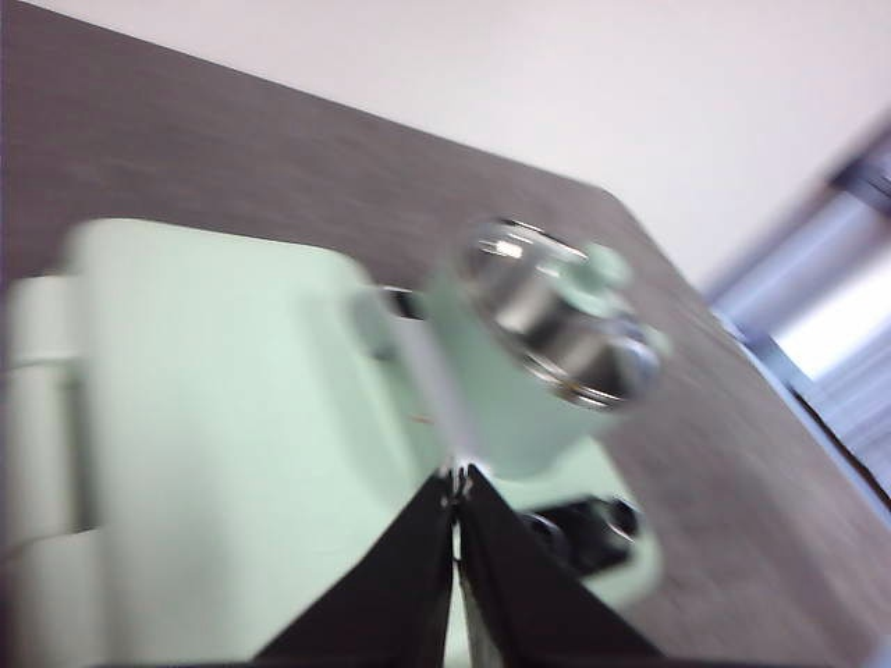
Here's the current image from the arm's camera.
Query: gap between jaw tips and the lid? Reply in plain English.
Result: 0.263 metres, roughly.
